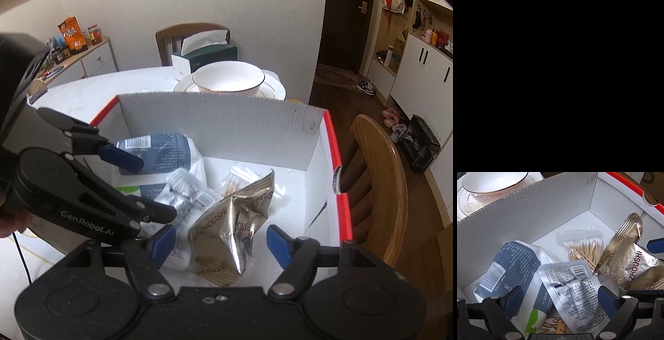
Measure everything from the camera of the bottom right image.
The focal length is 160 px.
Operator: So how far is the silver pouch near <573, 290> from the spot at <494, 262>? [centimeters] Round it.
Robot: 10 centimeters
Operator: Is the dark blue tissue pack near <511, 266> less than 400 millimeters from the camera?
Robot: yes
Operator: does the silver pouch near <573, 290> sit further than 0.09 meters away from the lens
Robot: yes
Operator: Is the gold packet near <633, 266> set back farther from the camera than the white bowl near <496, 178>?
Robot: no
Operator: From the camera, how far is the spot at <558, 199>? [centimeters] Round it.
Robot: 23 centimeters
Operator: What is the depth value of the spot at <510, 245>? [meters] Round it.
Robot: 0.19 meters
